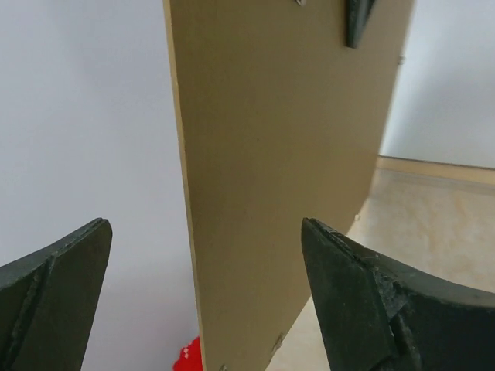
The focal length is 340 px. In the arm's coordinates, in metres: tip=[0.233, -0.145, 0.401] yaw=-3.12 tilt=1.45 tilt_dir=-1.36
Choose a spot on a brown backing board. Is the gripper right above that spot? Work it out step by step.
Brown backing board: pixel (283, 93)
Spot straight below the gripper: right of the picture
Gap right in the picture ~ 0.037 m (measured in the arm's xy plane; from this camera angle, the point appears left of the landing spot)
Gap up in the picture ~ 0.060 m
Picture right, in the arm's axes = (cos(yaw), sin(yaw)) = (cos(-3.12), sin(-3.12)) = (-1.000, -0.022)
Picture up, in the arm's axes = (-sin(yaw), cos(yaw)) = (0.022, -1.000)
Move = gap right * picture right + gap up * picture up = 0.037 * (-1.000, -0.022) + 0.060 * (0.022, -1.000) = (-0.036, -0.061) m
Target = tip + move = (0.233, -0.145) + (-0.036, -0.061) = (0.197, -0.206) m
Distance to move = sqrt((-0.036)**2 + (-0.061)**2) = 0.071 m
Lined up (within 0.02 m)? 0.071 >= 0.02, so no
